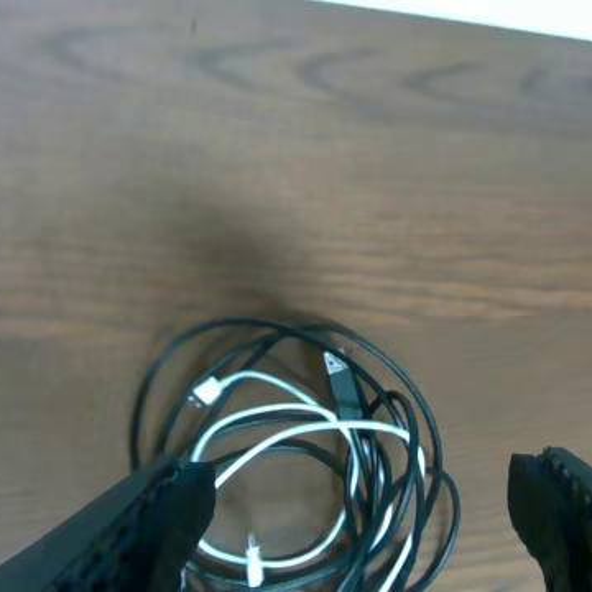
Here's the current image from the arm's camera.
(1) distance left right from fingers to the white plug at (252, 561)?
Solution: Left: 60 millimetres.
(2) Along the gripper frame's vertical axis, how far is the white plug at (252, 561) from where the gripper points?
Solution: Down: 192 millimetres.
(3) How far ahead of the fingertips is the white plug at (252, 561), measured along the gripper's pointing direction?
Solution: 131 millimetres.
